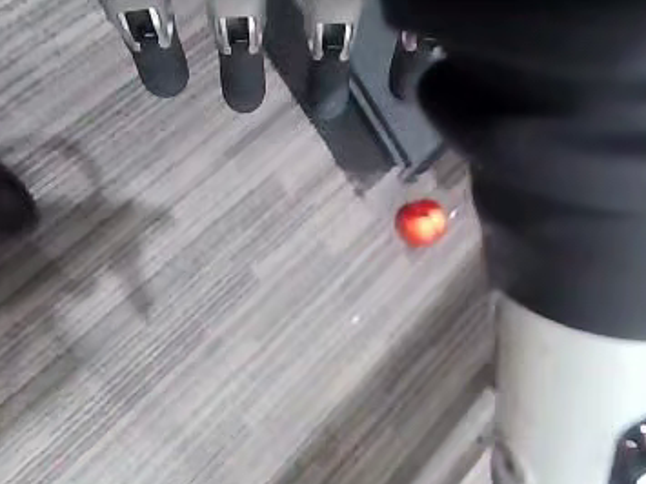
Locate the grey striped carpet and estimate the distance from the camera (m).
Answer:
(166,384), 0.628 m

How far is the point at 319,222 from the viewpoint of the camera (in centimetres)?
70.4

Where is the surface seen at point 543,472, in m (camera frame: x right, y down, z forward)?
(0.040, 0.042, 0.103)

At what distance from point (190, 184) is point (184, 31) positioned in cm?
17.0

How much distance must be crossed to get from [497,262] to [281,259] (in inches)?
23.67

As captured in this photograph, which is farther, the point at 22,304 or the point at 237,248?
the point at 237,248

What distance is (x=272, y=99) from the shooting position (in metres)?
0.66

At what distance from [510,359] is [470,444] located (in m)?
0.83

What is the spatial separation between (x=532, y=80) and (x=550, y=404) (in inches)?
2.24

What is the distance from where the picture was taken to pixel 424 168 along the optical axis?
1.925 feet

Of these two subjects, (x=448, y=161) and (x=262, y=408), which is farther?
(x=448, y=161)

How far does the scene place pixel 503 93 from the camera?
67 millimetres

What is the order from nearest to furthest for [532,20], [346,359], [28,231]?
[532,20]
[28,231]
[346,359]

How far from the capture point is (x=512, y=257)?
0.270 feet

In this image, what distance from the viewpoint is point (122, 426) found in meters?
0.61

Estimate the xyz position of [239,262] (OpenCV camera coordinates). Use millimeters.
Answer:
(-100, 24, 659)

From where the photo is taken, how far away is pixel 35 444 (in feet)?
1.87

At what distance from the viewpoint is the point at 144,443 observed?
0.62m
